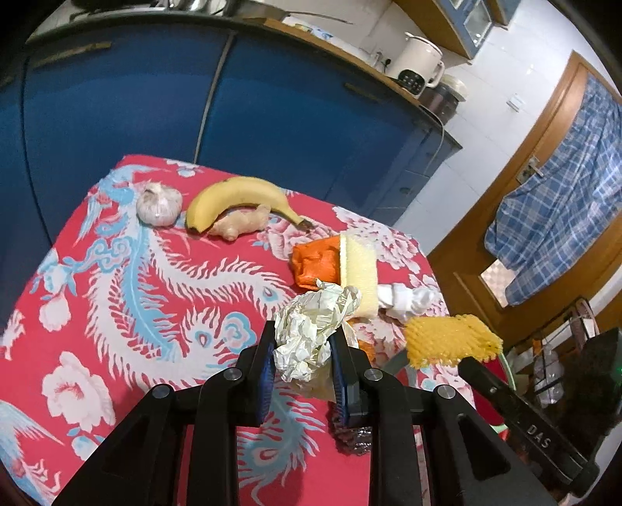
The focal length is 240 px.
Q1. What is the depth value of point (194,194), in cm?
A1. Maybe 28.5 centimetres.

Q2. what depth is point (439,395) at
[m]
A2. The depth is 0.063 metres.

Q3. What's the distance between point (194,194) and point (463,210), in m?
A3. 1.322 metres or so.

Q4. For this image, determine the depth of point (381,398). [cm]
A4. About 6.3 centimetres.

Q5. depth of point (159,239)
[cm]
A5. Roughly 22.1 centimetres.

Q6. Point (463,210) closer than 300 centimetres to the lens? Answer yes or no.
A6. Yes

